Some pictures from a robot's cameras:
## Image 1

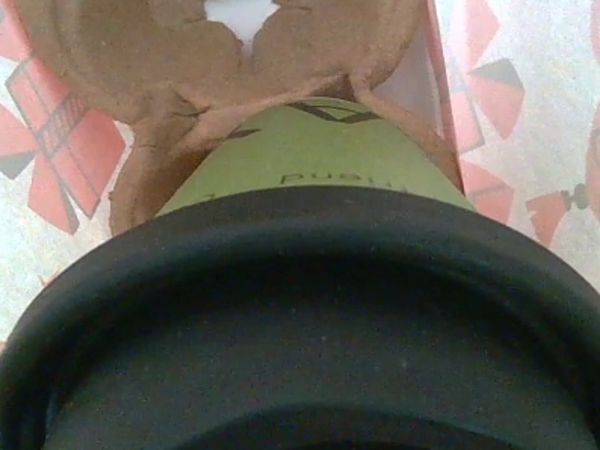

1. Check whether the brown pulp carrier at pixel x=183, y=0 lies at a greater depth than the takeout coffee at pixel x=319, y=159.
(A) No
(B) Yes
B
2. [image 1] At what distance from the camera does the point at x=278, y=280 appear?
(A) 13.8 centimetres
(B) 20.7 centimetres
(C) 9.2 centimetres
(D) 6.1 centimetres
D
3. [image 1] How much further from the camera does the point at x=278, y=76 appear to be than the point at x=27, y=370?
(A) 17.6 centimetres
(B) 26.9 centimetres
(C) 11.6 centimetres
C
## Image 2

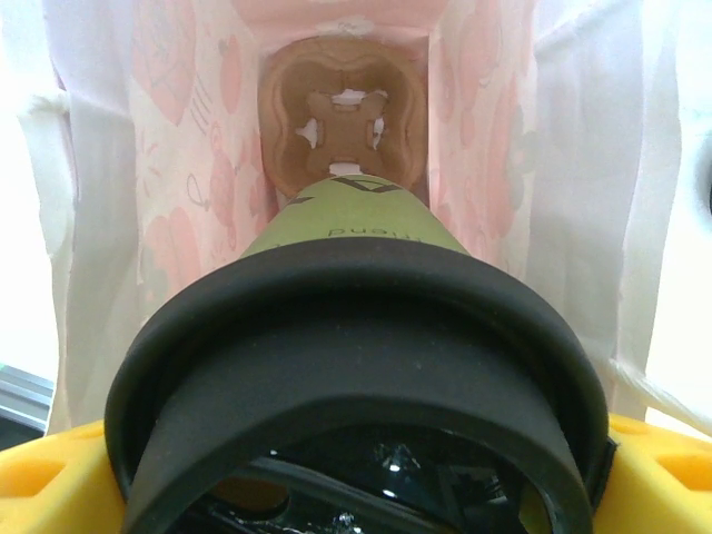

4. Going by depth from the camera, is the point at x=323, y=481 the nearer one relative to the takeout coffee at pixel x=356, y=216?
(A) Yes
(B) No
A
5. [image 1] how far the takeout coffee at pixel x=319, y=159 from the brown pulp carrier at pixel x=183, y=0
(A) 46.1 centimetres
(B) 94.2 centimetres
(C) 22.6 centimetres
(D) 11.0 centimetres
D
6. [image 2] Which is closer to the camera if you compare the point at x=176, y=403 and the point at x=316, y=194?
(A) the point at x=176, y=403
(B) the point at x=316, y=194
A
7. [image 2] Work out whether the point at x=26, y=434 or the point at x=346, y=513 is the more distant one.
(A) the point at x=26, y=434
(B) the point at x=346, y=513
A
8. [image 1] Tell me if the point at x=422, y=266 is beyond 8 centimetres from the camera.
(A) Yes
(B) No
B
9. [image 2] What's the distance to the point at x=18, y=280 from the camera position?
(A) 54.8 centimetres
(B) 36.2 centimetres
B
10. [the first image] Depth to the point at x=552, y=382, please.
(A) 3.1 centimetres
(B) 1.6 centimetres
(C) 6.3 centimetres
C
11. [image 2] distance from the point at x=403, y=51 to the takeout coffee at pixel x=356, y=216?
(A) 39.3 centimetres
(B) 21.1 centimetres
B
